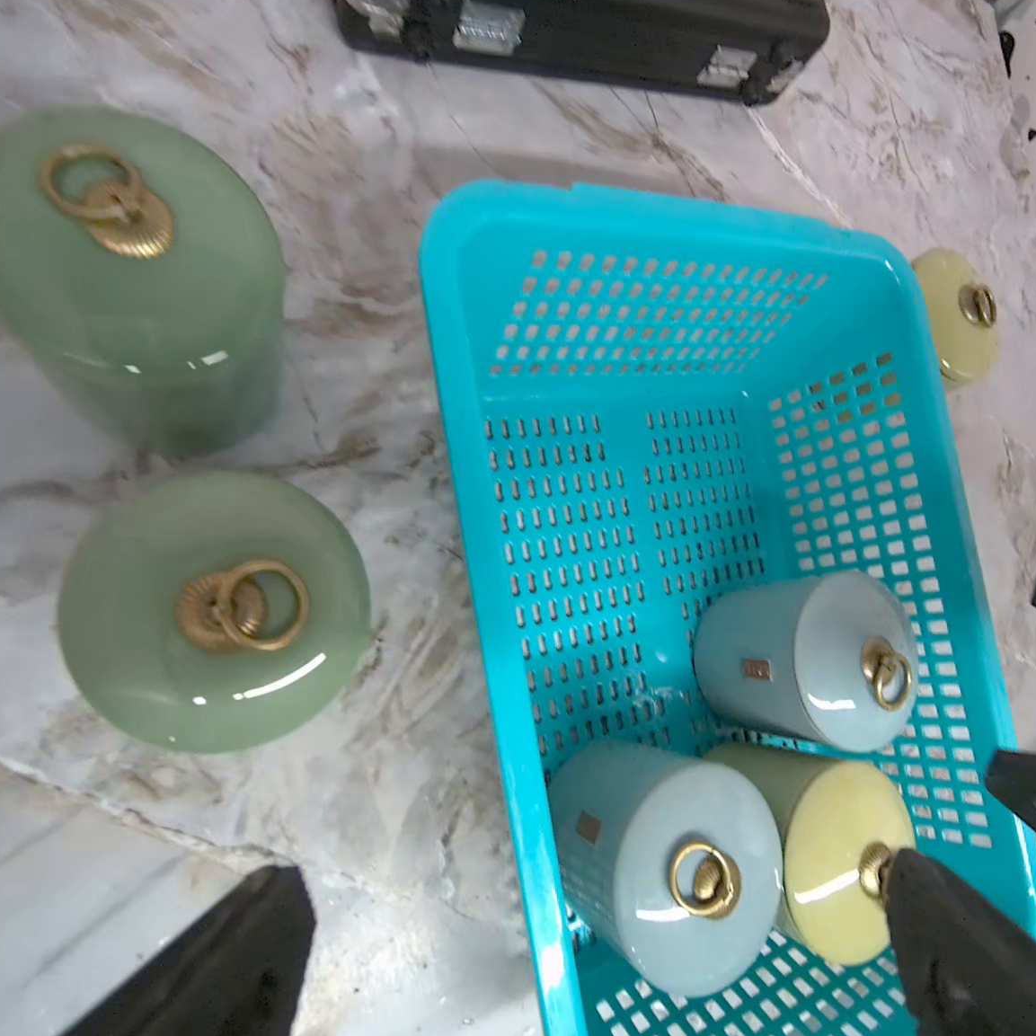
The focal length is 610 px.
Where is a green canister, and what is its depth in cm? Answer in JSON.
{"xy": [115, 241], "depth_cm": 16.8}
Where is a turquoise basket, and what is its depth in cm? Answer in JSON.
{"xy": [695, 417], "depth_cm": 36.9}
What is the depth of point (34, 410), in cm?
22.9
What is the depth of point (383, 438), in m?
0.286
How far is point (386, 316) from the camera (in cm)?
29.3
